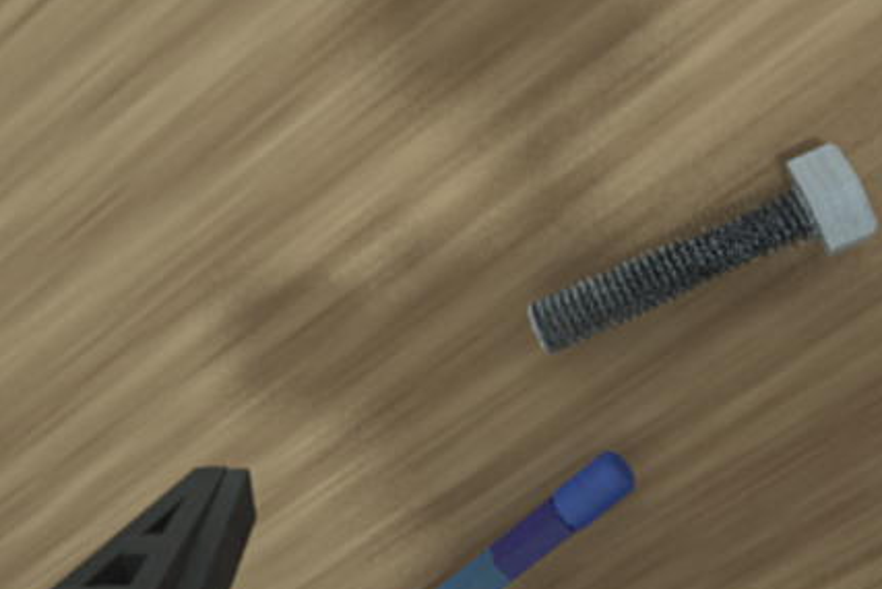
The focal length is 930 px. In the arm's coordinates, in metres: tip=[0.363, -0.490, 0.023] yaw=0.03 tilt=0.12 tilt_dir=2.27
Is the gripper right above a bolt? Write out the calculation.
Bolt: at (653, 280)
Going straight down, the gripper lands at: (598, 262)
Offset right in the picture ≈ 0.008 m
Offset up in the picture ≈ 0.002 m
Picture right, in the arm's axes = (cos(yaw), sin(yaw)) = (cos(0.03), sin(0.03)) = (1.000, 0.030)
Picture up, in the arm's axes = (-sin(yaw), cos(yaw)) = (-0.030, 1.000)
Move = offset right × picture right + offset up × picture up = 0.008 × (1.000, 0.030) + 0.002 × (-0.030, 1.000) = (0.008, 0.002) m
New position = tip + move = (0.363, -0.490) + (0.008, 0.002) = (0.371, -0.488) m
Length of the move = √(0.008² + 0.002²) = 0.008 m
Lined up (within 0.02 m)? 0.008 < 0.02, so yes
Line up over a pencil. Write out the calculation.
Pencil: at (480, 579)
Going straight down, the gripper lands at: (598, 262)
Offset right in the picture ≈ -0.022 m
Offset up in the picture ≈ -0.061 m
Picture right, in the arm's axes = (cos(yaw), sin(yaw)) = (cos(0.03), sin(0.03)) = (1.000, 0.030)
Picture up, in the arm's axes = (-sin(yaw), cos(yaw)) = (-0.030, 1.000)
Move = offset right × picture right + offset up × picture up = -0.022 × (1.000, 0.030) + (-0.061) × (-0.030, 1.000) = (-0.020, -0.062) m
New position = tip + move = (0.363, -0.490) + (-0.020, -0.062) = (0.343, -0.552) m
Length of the move = √((-0.020)² + (-0.062)²) = 0.065 m
Lined up before the move (within 0.02 m)? 0.065 ≥ 0.02, so no
